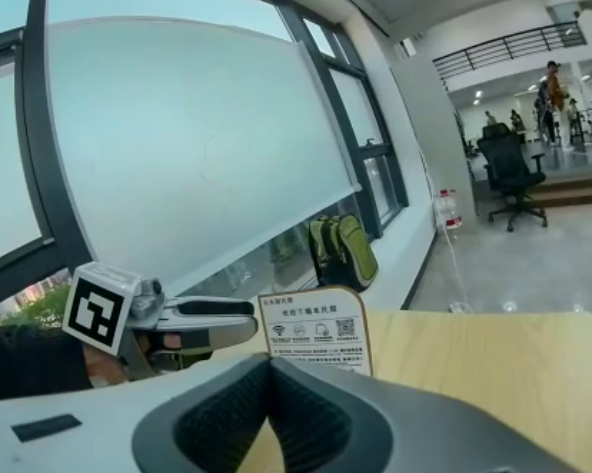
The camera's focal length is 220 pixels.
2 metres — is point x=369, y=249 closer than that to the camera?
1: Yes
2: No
1: Yes
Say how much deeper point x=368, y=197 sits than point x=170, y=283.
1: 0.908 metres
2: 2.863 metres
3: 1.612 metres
1: 0.908 metres
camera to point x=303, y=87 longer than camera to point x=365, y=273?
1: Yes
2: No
1: Yes
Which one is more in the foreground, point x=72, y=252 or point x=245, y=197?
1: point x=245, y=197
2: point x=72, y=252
2: point x=72, y=252
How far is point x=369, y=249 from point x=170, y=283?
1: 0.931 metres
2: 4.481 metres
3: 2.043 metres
1: 0.931 metres
